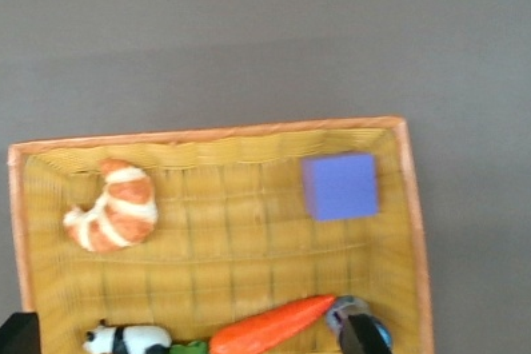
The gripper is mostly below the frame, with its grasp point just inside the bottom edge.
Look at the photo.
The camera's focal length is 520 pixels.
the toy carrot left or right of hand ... Right
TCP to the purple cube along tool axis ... 34 centimeters
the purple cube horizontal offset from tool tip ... Right: 12 centimeters
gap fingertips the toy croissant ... 37 centimeters
